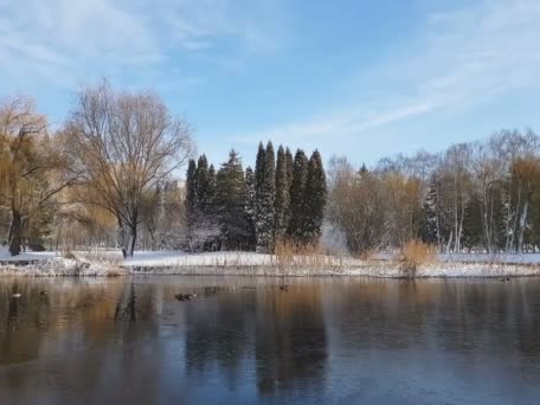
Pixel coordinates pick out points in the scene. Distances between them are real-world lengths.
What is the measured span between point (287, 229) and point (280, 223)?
68.0 inches

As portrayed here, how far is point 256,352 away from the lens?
33.5 feet

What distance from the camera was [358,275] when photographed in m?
28.8

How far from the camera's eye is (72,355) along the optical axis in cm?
961

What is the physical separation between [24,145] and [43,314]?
26.5m

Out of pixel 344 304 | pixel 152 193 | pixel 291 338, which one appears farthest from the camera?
pixel 152 193

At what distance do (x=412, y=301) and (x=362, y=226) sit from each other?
27.4 metres

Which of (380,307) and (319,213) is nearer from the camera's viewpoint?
(380,307)

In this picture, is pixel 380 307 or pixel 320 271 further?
pixel 320 271

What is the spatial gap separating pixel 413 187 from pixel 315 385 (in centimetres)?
5079

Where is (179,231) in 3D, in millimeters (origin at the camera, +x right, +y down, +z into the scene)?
(-7061, 2263, 44982)

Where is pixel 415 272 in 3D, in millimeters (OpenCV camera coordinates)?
(6867, 3345, 28032)

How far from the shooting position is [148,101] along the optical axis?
126ft

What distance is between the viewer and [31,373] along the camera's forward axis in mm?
8352

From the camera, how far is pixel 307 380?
26.9 ft

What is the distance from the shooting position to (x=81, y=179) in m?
39.0

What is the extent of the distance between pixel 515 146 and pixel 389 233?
1290cm

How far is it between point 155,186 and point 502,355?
40.5 metres

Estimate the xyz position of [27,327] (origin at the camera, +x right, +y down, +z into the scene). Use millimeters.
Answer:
(-5351, 2764, 12574)

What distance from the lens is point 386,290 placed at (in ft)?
71.0

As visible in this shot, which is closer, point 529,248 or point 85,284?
point 85,284

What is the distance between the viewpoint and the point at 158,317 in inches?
566

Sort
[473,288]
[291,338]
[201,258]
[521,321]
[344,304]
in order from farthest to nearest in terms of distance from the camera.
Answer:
1. [201,258]
2. [473,288]
3. [344,304]
4. [521,321]
5. [291,338]
